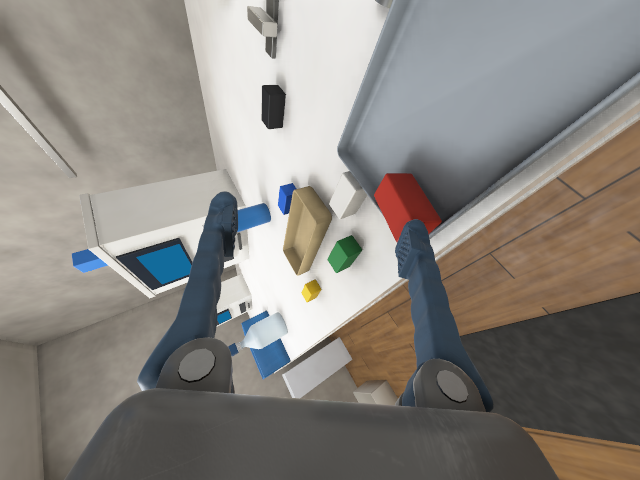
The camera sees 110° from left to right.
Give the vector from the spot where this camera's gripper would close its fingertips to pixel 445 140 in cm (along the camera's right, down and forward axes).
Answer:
(10.2, -6.9, 0.8)

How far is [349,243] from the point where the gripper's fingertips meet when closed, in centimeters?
16.6

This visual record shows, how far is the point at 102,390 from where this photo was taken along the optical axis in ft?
8.036

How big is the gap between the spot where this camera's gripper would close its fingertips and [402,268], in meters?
0.068

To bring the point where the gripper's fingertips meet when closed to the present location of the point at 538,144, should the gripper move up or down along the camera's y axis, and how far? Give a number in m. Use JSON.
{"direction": "up", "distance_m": 0.046}

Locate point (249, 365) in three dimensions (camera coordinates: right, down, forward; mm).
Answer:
(-898, 1598, 2872)

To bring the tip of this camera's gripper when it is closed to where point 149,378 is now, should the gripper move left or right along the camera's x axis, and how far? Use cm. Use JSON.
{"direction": "left", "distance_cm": 4.8}

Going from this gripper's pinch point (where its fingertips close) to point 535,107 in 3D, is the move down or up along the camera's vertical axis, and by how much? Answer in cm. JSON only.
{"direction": "up", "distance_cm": 6.7}

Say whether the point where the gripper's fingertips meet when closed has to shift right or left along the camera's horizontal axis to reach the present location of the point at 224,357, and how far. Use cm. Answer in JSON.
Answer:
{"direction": "left", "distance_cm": 2.9}

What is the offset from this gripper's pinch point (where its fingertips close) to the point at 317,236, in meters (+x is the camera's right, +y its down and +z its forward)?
(-0.005, 0.006, 0.224)

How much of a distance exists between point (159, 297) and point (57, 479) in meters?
1.742

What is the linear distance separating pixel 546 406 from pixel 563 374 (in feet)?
0.768

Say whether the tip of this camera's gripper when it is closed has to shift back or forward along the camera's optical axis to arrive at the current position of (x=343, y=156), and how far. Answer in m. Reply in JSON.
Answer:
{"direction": "forward", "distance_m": 0.099}

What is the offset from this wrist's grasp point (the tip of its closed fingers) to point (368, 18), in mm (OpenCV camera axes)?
(44, -191, 31)

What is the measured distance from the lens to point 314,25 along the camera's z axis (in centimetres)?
26.6

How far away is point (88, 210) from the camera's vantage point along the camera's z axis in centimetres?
73.8

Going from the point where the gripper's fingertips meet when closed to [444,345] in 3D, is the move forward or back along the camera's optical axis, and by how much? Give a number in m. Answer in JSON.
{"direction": "back", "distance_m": 0.091}

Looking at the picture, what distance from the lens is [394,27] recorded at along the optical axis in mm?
180

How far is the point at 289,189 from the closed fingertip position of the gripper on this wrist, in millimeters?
292

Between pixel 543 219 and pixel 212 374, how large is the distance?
1164 mm
